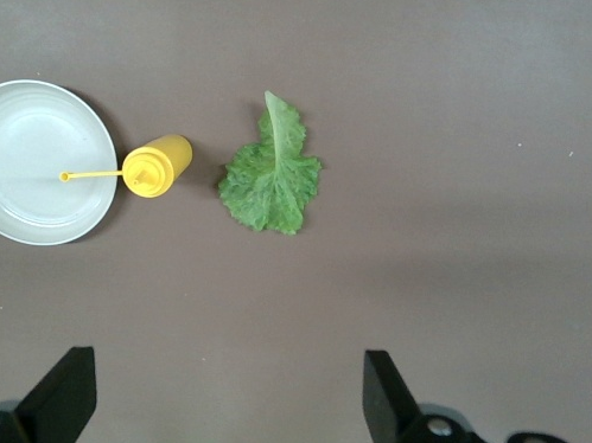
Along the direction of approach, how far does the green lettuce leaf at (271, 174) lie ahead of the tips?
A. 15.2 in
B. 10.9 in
A
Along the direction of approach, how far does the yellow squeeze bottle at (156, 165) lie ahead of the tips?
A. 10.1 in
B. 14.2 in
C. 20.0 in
A
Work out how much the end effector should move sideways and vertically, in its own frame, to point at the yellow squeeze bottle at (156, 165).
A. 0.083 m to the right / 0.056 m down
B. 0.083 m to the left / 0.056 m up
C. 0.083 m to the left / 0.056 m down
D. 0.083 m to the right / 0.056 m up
B
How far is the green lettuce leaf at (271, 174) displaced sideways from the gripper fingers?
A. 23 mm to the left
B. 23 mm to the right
B
